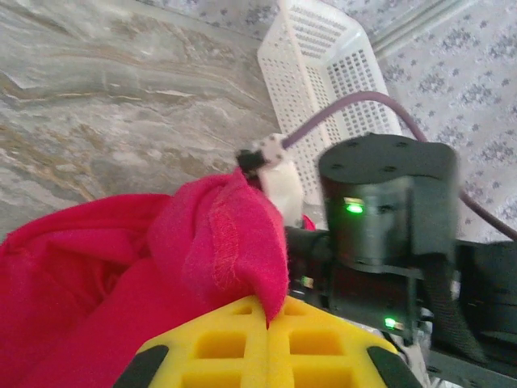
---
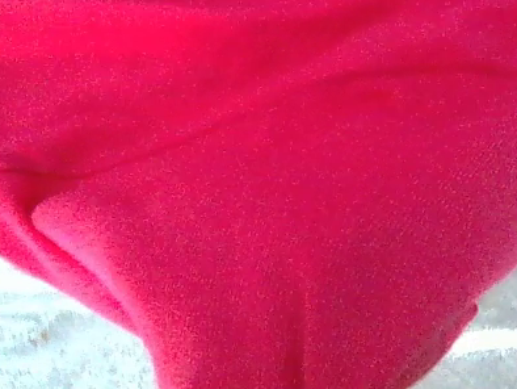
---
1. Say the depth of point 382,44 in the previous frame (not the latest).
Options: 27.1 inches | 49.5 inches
27.1 inches
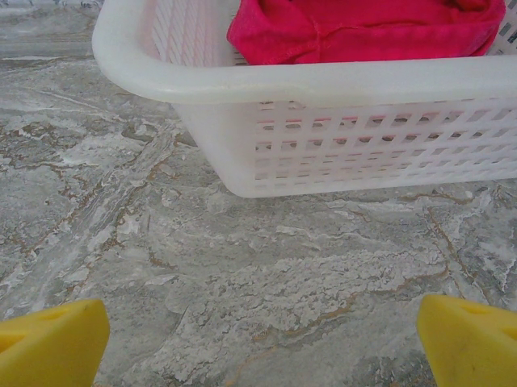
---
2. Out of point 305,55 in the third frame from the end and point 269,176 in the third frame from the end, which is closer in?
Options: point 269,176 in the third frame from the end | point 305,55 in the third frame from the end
point 269,176 in the third frame from the end
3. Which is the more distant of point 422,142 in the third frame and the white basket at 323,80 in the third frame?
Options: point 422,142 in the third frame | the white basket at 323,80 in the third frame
point 422,142 in the third frame
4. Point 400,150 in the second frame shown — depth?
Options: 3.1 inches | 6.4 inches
6.4 inches
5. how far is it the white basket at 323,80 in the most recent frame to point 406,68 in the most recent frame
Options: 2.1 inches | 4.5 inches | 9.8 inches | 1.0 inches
1.0 inches
